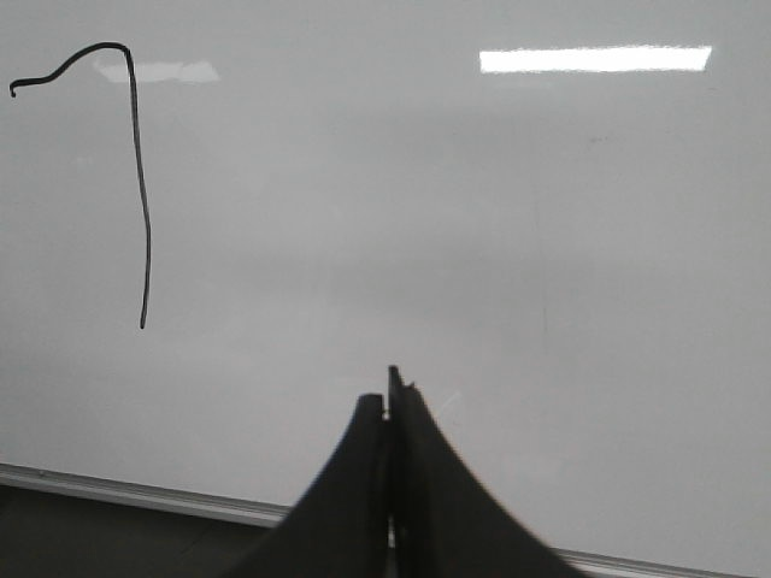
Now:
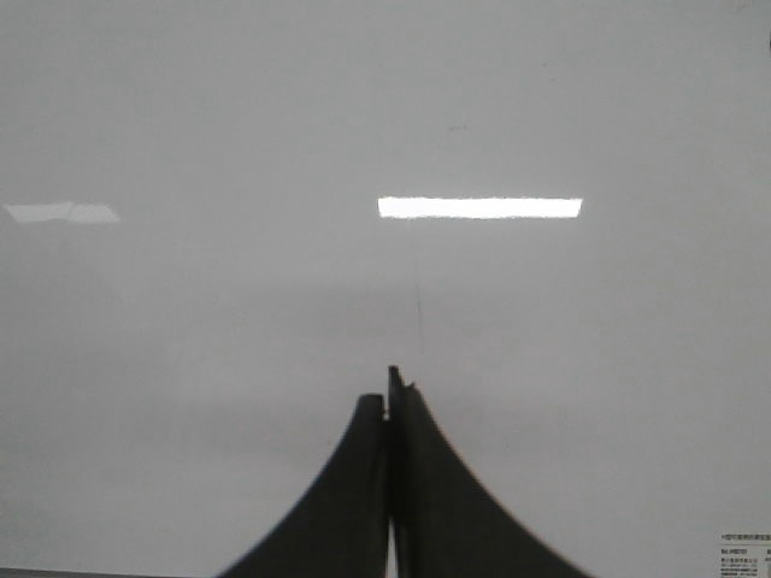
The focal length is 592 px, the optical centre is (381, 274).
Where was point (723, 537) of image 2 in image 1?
out of view
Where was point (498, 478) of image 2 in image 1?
[611, 472]
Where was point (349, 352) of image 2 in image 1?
[478, 354]
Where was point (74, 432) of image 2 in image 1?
[239, 394]
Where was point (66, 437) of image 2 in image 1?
[233, 398]
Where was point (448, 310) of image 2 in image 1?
[577, 324]
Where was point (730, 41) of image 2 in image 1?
out of view
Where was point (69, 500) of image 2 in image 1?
[238, 445]
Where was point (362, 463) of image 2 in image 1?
on the gripper
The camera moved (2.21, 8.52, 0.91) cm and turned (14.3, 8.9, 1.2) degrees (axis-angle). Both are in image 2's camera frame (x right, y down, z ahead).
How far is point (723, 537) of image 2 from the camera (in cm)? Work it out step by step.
Same point in image 1: out of view, so can't triangulate
Estimated depth ≈ 29.1 cm
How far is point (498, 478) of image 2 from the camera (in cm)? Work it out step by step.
Same point in image 1: (611, 472)
Lens distortion: small
Corrected for the turn = (611, 472) rotated by (-14.3, -8.9, -1.2) degrees = (537, 635)
Shift in y = 635 - 478 = 157 px
Pixels from centre = 635 - 274 = 361 px
Depth = (focal length × move down - pixels from centre × move ahead) / shift = (592 × 8.52 - 361 × 0.91) / 157 = (5043.84 - 328.51) / 157 = 4715.33 / 157 = 30.0 cm
